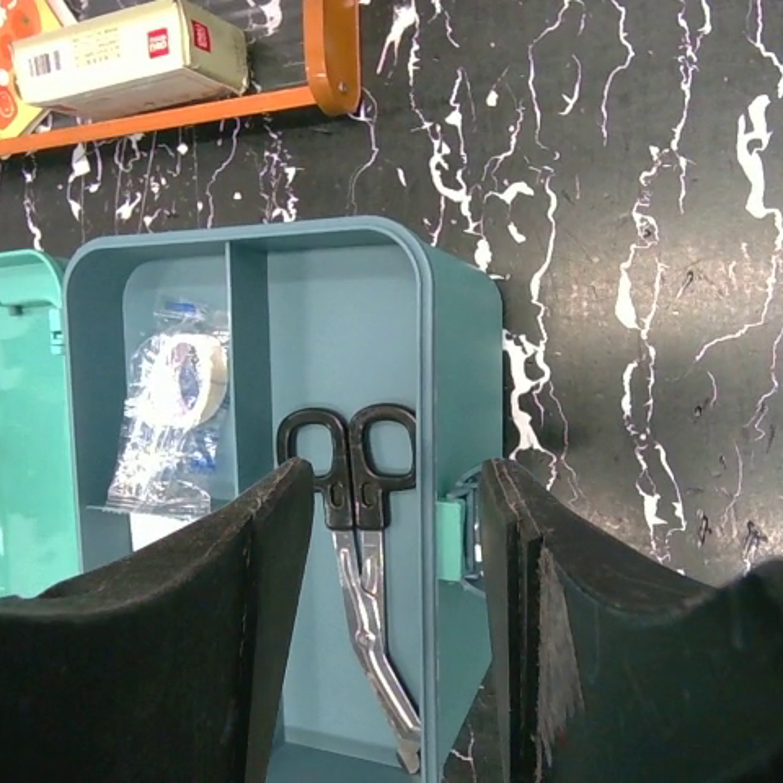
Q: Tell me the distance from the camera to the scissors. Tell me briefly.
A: Estimated at 9.6 inches.
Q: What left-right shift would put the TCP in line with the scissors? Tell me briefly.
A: Approximately 0.8 inches to the left.
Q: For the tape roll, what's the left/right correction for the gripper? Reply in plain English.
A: 3.4 inches to the left to line up with the tape roll.
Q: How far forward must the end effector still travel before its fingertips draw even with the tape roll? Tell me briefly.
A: Close to 3.5 inches.
